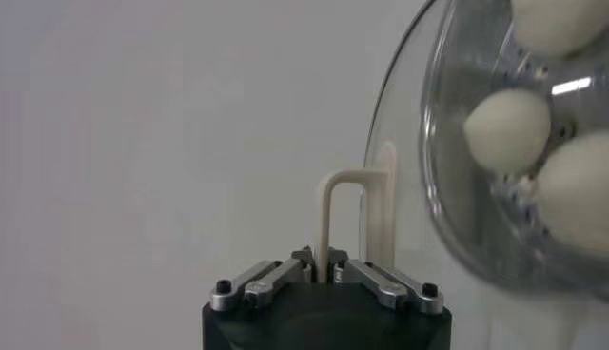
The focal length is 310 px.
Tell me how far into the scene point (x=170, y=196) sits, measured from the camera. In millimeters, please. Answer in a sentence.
The distance from the camera to point (x=170, y=196) is 514 millimeters.
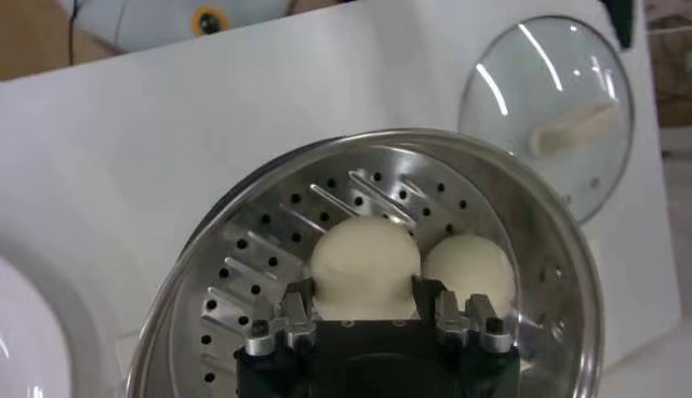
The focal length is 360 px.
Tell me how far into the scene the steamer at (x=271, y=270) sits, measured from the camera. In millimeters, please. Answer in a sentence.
The distance from the camera to the steamer at (x=271, y=270) is 250 millimeters.
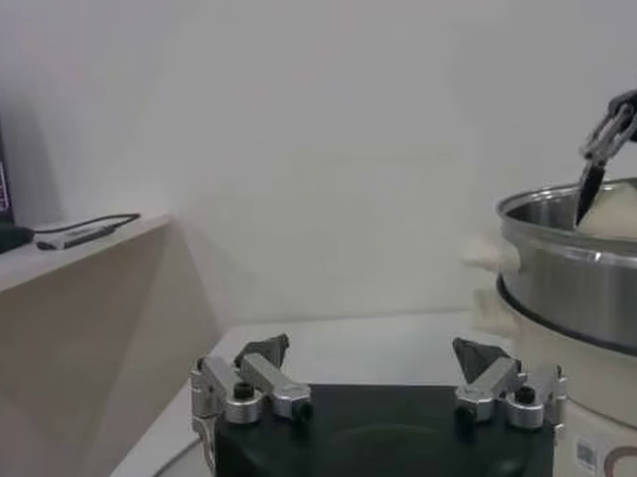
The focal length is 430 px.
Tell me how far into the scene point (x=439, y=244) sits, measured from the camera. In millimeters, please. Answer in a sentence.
The distance from the camera to point (x=439, y=244) is 667 millimeters.
